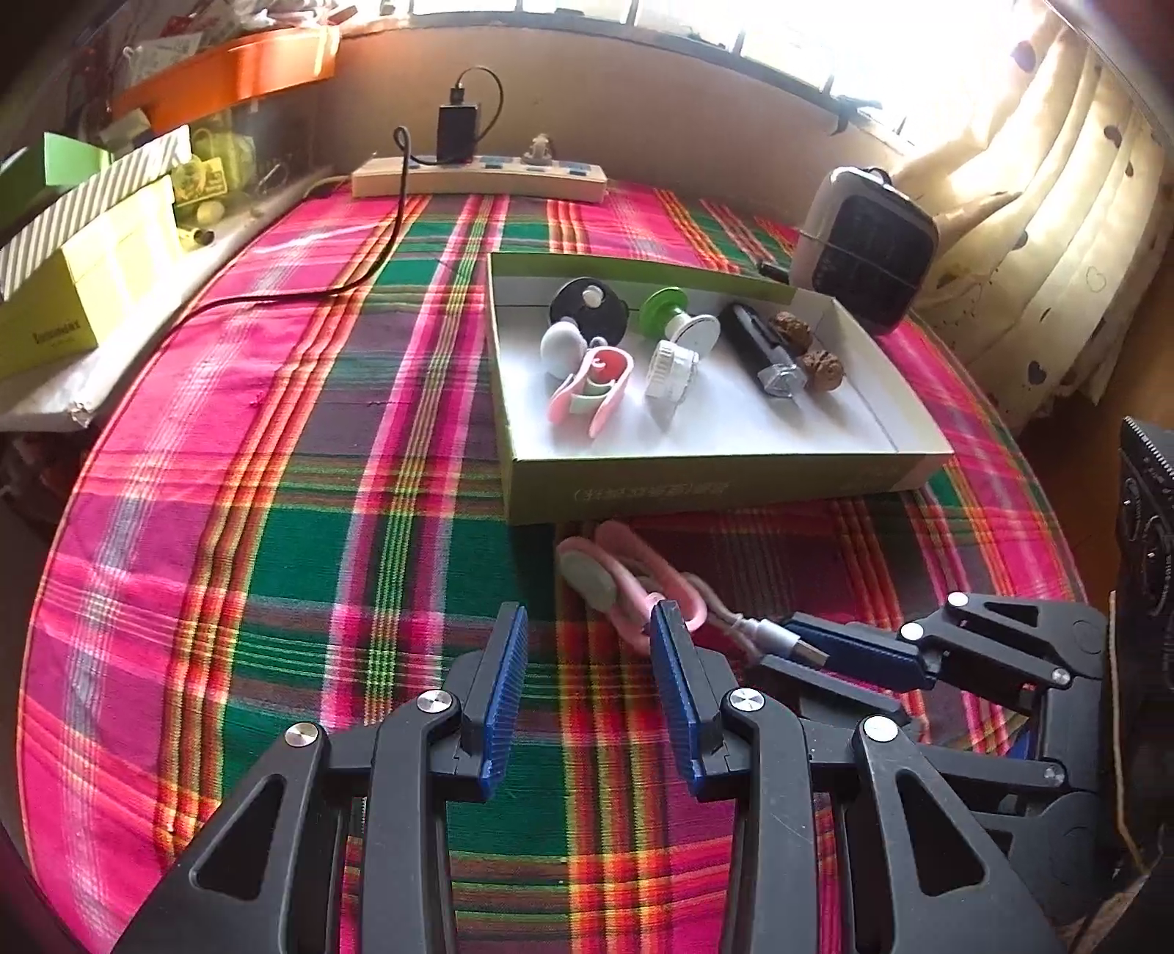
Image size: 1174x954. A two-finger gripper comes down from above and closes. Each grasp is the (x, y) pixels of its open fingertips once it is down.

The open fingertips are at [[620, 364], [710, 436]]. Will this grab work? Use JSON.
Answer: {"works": false, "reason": "blocked"}

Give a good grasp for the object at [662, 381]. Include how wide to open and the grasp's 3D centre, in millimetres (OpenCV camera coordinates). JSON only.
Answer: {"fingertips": [[616, 382], [708, 400]], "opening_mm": 46, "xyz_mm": [36, -51, 208]}

